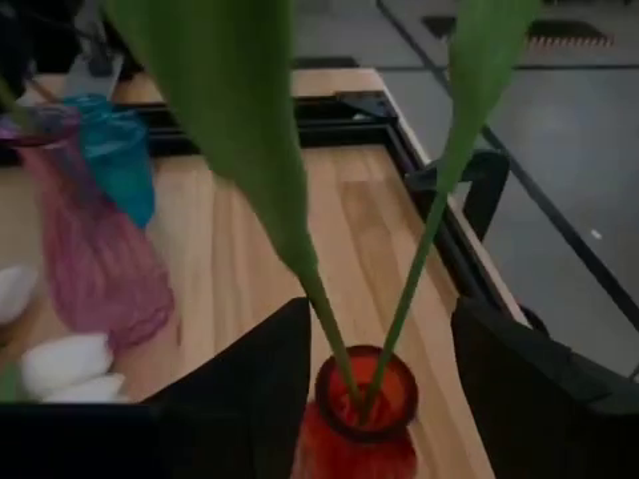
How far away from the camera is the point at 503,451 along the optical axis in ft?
0.25

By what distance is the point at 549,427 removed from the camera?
6.3 centimetres

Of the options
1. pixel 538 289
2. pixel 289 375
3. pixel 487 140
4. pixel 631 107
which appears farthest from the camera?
pixel 631 107

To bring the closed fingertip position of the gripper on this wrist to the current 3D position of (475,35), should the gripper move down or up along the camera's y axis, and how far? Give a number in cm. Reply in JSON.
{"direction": "up", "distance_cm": 7.8}

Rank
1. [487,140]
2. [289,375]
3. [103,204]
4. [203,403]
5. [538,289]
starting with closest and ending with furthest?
[203,403], [289,375], [103,204], [538,289], [487,140]

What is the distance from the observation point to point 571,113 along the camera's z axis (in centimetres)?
222.8

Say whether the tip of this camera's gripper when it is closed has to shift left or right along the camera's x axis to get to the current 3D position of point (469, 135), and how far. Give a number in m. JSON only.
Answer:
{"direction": "right", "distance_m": 0.028}

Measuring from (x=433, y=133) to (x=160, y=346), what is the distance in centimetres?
199.6

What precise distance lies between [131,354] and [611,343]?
140.2 cm

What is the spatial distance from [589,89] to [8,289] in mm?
2936

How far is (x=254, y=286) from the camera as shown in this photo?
0.33m

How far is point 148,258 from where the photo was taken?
26.8cm

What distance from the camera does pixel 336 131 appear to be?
0.45 metres

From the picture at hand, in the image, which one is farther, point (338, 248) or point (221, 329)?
point (338, 248)

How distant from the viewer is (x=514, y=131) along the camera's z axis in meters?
2.09

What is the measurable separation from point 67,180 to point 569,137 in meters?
2.33

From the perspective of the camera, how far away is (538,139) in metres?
2.05

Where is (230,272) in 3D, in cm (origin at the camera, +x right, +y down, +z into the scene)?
(-6.7, 2.5, 33.6)

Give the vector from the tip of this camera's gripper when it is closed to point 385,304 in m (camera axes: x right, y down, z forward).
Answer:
(0.032, 0.029, 0.210)

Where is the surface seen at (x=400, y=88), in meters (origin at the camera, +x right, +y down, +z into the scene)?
(0.450, -0.840, 2.387)

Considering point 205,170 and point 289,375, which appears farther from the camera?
point 205,170

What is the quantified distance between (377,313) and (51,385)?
0.665 feet

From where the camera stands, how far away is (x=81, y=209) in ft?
0.76

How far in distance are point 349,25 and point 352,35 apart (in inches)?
6.42

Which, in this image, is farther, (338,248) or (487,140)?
(487,140)

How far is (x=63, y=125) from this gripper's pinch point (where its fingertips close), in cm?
18.8

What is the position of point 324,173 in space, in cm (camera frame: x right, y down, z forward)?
(0.5, -6.5, 42.7)
